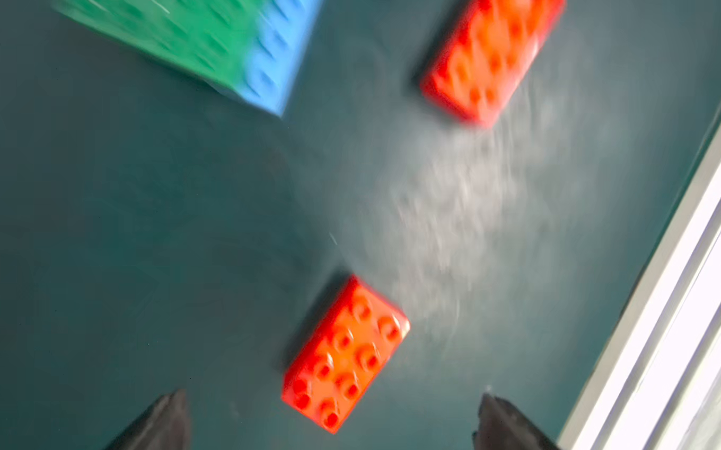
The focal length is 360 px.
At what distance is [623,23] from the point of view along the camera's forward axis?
0.609 feet

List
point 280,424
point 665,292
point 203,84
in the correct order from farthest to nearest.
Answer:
1. point 665,292
2. point 280,424
3. point 203,84

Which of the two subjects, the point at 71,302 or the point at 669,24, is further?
the point at 669,24

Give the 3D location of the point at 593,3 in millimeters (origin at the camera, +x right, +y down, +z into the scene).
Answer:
(113, -102, 182)

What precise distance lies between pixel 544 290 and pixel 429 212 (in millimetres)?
76

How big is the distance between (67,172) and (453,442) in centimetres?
23.3

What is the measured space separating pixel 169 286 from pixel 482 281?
157mm

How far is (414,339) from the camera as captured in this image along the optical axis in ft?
0.62

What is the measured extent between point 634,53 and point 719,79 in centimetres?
5.1

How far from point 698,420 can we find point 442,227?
0.20m

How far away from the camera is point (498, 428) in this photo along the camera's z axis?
0.09 meters

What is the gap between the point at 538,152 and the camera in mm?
187

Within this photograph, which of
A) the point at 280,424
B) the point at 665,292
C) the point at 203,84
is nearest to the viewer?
the point at 203,84

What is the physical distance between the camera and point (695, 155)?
0.20 m

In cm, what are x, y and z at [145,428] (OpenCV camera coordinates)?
(-5.1, 4.5, 8.1)

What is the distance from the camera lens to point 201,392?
0.575 ft

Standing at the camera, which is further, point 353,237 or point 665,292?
point 665,292

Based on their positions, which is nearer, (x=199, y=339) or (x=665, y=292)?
(x=199, y=339)

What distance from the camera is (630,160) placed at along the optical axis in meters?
0.20

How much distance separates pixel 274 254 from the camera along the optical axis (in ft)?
0.56

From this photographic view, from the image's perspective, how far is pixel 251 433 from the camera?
0.598 ft

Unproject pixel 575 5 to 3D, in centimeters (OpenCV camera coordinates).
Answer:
(10.4, -10.0, 18.0)

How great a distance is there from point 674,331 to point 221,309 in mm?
250
